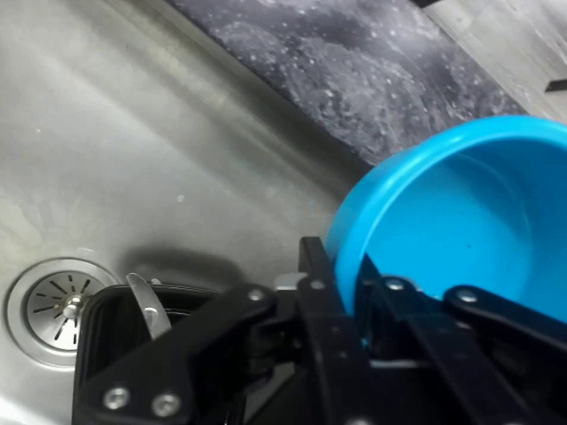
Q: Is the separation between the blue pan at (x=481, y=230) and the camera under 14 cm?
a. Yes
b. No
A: b.
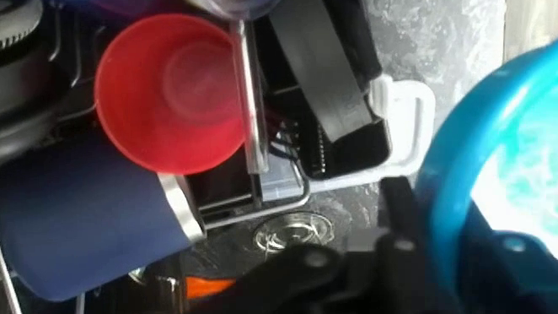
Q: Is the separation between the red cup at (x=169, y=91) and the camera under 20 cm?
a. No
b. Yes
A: a.
